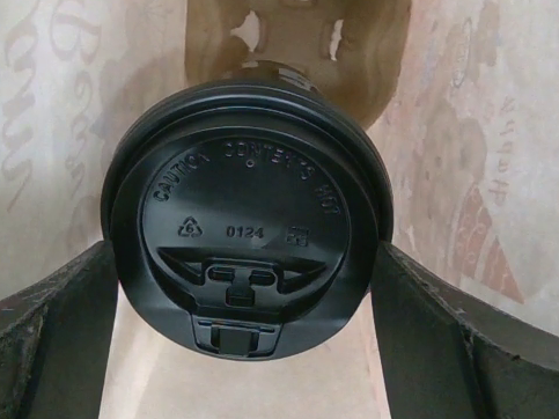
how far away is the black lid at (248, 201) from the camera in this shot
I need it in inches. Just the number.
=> 5.3
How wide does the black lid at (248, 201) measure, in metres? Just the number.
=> 0.080
